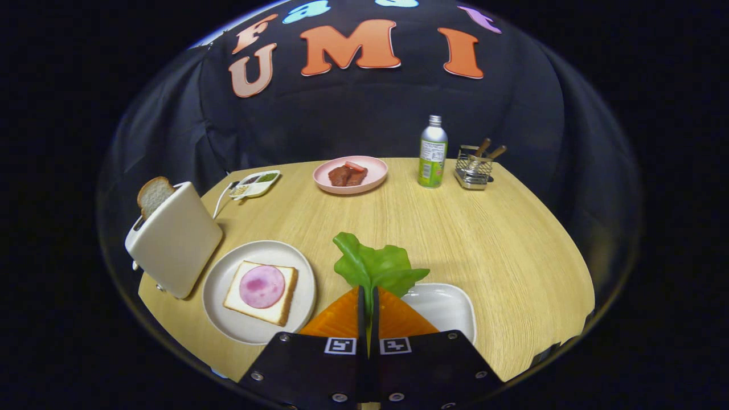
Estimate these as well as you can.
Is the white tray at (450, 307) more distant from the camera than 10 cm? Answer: yep
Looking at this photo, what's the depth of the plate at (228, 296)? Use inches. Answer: 7 in
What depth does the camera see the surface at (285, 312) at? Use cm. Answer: 19 cm
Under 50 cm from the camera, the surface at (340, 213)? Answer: yep
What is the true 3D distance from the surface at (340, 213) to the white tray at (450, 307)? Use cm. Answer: 29 cm
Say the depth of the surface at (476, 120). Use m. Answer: 0.53 m
